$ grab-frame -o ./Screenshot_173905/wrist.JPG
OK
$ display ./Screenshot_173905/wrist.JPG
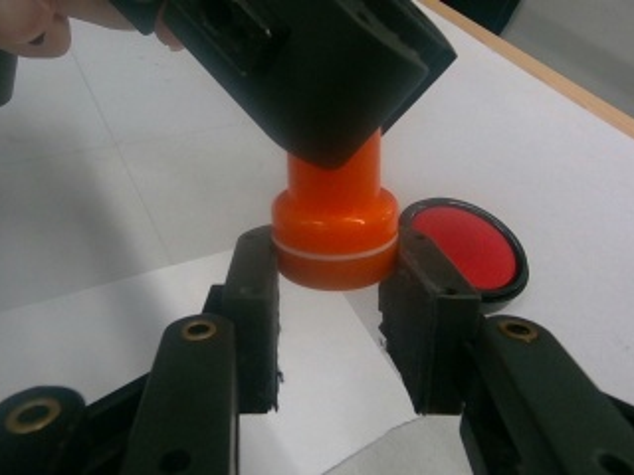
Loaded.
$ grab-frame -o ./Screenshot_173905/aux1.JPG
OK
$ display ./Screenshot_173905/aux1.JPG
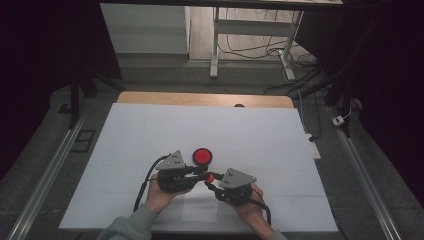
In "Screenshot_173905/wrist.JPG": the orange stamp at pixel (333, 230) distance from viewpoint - 3.1 in
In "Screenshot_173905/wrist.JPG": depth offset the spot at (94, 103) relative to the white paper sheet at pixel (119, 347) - 3.7 in
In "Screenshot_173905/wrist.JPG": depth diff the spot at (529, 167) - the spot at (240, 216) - 3.5 in
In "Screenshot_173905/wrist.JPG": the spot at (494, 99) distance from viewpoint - 14.5 in
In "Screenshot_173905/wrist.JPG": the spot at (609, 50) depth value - 56.2 in
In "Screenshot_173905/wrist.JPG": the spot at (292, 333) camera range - 7.1 in
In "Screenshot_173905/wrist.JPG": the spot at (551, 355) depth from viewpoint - 2.6 in
